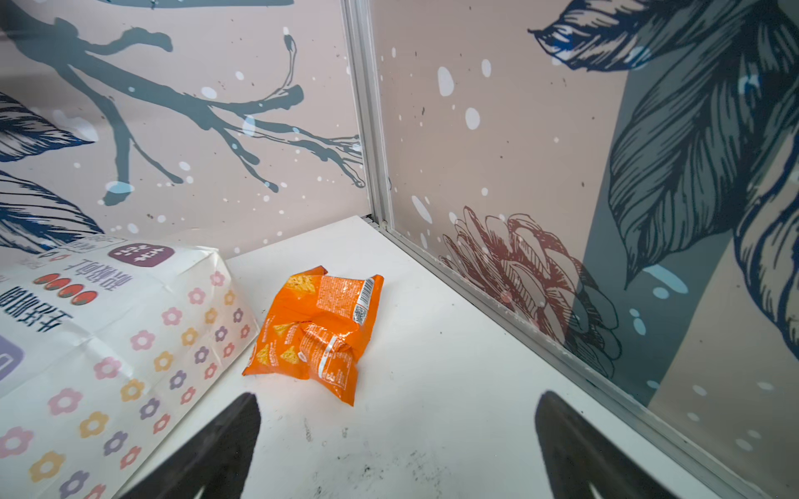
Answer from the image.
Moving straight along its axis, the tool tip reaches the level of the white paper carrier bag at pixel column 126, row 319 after 11 centimeters.
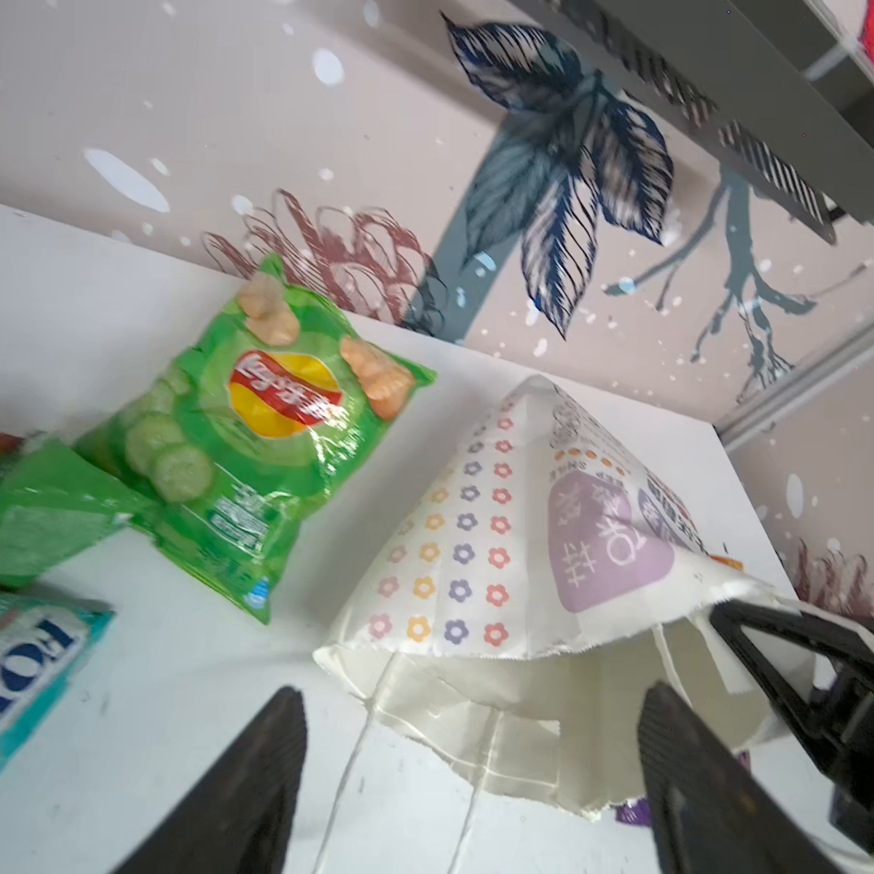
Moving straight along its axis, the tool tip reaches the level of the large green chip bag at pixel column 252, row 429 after 25 centimeters.
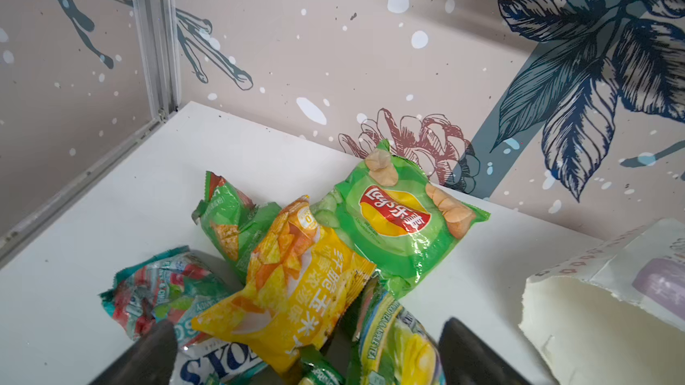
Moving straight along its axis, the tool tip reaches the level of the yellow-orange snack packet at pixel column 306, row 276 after 10 centimeters.
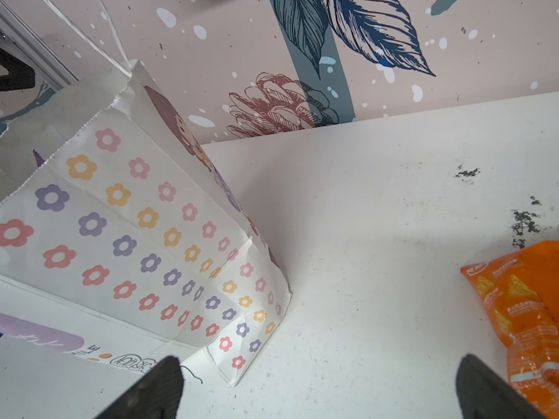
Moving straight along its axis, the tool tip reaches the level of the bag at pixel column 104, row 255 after 8 centimeters.
